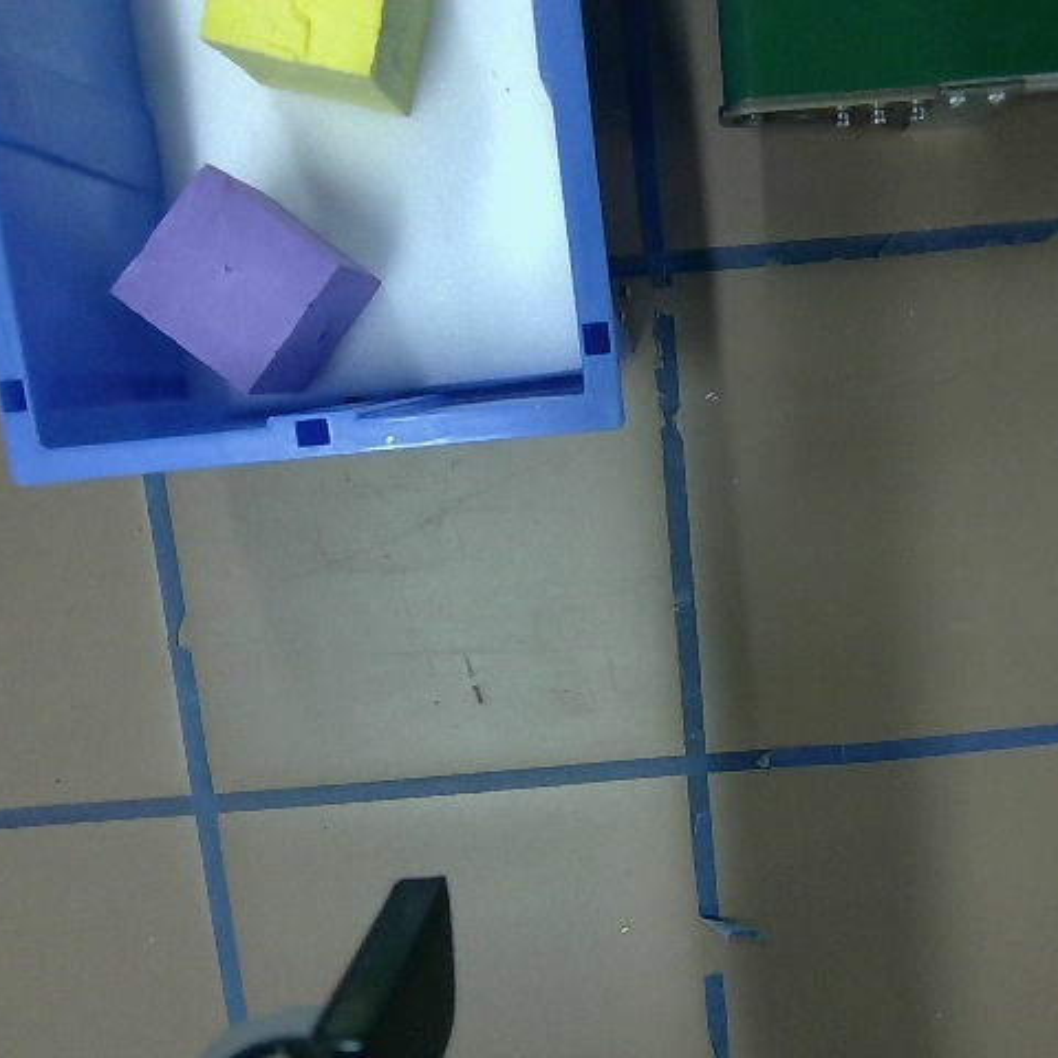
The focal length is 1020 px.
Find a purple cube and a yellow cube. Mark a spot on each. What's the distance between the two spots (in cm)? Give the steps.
Purple cube: at (241, 278), depth ≈ 36.6 cm
Yellow cube: at (307, 40), depth ≈ 35.9 cm
Offset in the image plane ≈ 8.6 cm
Depth offset = 36.6 − 35.9 = 0.7 cm
Total distance = √(offset in the image plane² + depth offset²) = √(8.6² + 0.7²) = 8.6 cm
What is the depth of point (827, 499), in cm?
47.5
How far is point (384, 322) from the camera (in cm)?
42.9
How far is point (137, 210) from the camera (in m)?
0.403
